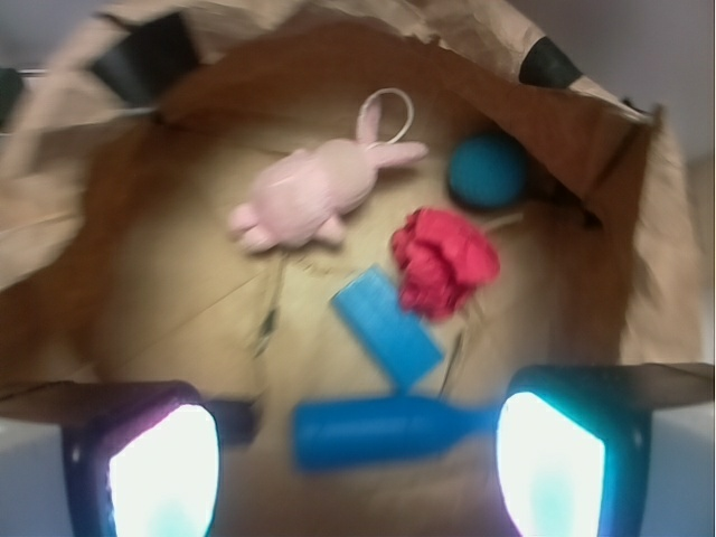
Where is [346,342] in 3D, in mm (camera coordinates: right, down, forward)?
(3, 38, 203)

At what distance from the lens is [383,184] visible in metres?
0.214

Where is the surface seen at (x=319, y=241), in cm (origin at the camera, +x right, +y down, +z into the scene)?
(-1.2, -1.9, 21.0)

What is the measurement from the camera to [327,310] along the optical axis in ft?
0.672

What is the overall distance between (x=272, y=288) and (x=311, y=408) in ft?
0.224

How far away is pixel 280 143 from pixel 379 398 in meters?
0.150

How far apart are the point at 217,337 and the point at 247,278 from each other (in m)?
0.036

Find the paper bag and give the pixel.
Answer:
(336, 66)

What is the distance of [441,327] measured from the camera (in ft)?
0.662

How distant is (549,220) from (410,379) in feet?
0.386

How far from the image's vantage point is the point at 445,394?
0.196m

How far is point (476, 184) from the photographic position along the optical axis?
18.9cm

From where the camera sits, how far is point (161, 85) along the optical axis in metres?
0.141

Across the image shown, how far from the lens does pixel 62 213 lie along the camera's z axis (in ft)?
0.393

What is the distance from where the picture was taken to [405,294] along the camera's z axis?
189 millimetres

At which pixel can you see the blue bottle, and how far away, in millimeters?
(393,431), 169 millimeters
